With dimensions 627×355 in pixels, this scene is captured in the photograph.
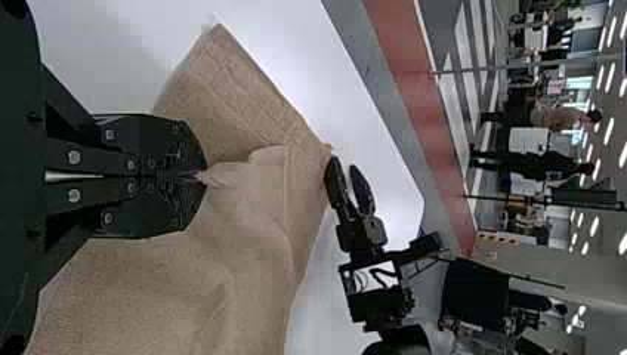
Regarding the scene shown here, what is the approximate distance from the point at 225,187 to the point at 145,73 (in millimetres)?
146

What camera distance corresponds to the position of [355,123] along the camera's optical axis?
648 millimetres

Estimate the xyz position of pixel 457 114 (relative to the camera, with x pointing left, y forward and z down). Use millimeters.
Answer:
(-2100, 4658, -899)

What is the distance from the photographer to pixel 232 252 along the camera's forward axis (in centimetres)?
41.2

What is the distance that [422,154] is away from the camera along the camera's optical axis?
348.2 centimetres

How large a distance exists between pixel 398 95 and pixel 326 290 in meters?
2.505

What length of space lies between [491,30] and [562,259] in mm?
4486

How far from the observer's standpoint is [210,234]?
0.386 meters

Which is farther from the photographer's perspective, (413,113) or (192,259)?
(413,113)

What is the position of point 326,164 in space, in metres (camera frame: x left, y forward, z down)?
(-0.021, 0.551, -0.019)

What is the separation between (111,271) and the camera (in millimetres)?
305

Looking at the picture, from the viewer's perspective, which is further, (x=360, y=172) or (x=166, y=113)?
(x=360, y=172)

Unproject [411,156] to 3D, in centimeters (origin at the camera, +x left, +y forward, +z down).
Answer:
(-98.1, 320.3, -20.1)

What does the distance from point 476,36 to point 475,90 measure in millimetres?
885

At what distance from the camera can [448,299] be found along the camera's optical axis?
184.13 inches

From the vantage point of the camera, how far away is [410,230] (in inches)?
37.71

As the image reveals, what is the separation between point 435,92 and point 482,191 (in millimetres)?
4087

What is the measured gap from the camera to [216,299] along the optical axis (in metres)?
0.399

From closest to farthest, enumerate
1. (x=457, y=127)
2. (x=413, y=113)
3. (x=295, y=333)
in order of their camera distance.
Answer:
(x=295, y=333) → (x=413, y=113) → (x=457, y=127)

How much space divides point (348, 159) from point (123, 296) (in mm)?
440

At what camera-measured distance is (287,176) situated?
479 millimetres

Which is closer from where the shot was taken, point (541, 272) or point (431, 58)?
point (431, 58)

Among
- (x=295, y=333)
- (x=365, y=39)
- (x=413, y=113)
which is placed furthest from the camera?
(x=413, y=113)
